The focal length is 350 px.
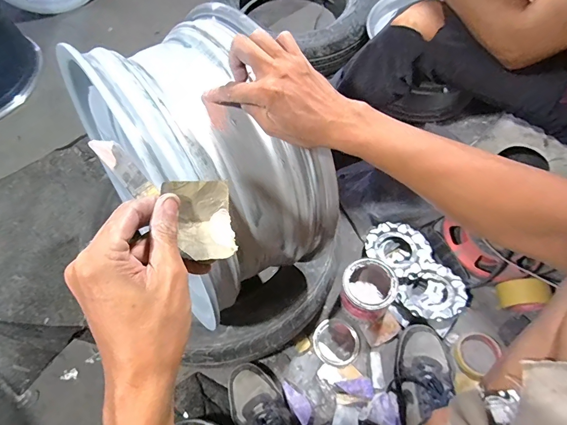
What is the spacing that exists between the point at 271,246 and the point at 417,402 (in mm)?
419

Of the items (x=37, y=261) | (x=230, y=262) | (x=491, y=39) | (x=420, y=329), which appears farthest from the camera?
(x=37, y=261)

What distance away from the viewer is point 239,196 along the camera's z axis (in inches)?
16.84

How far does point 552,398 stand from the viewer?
445 mm

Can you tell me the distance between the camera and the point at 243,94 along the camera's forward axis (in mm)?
370

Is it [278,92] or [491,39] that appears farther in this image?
[491,39]

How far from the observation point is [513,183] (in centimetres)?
33.2

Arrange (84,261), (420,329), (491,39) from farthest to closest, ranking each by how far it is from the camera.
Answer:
(420,329), (491,39), (84,261)

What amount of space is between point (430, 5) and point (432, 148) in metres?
0.37

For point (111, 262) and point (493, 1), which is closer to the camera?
point (111, 262)

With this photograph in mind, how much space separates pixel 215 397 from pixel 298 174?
51.9 centimetres

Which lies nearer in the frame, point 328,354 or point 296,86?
point 296,86

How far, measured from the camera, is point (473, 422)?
481 mm

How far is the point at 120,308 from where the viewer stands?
20.4 centimetres

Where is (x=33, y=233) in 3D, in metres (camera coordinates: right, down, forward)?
(-0.637, 0.054, 0.854)

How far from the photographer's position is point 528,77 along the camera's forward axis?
634 millimetres

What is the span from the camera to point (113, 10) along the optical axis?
1269mm

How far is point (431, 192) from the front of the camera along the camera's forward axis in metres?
0.36

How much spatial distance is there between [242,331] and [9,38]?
1.26m

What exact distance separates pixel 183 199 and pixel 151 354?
117 millimetres

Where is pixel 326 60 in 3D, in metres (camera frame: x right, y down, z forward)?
(0.123, -0.446, 1.042)

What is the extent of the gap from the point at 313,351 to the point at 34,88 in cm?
122.8

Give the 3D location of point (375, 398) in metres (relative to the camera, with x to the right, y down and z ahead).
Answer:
(0.179, 0.366, 0.704)
